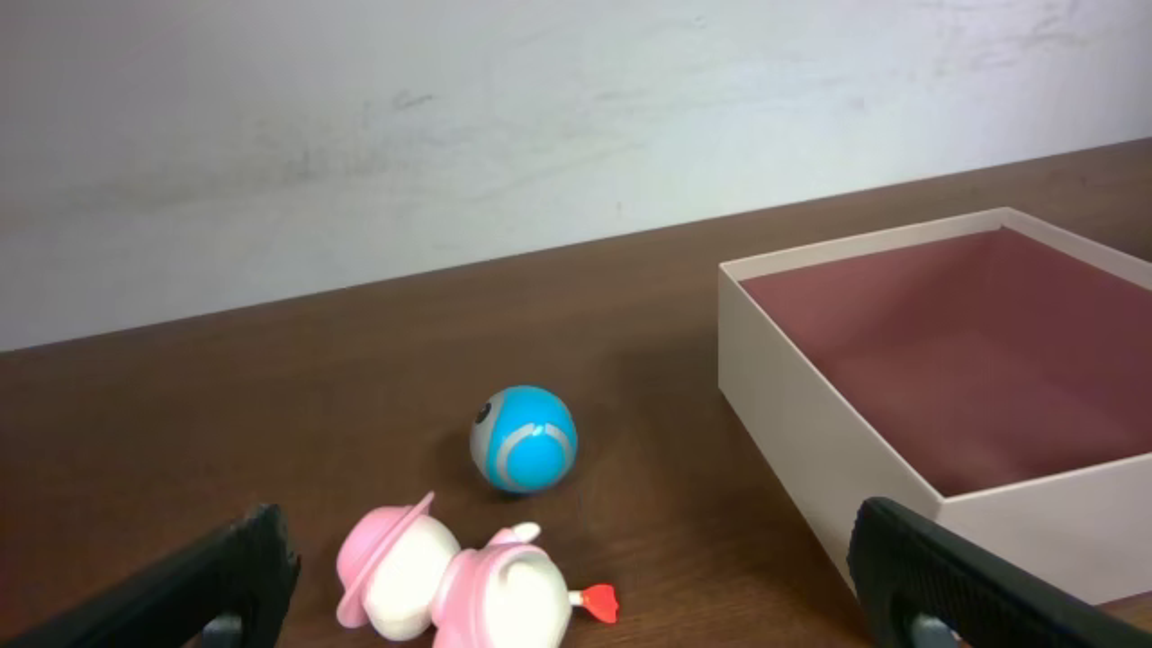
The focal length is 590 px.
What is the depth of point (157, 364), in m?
0.53
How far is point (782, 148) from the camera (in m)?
0.62
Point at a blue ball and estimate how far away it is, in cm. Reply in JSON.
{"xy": [526, 443], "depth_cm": 30.3}
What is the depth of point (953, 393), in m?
0.36
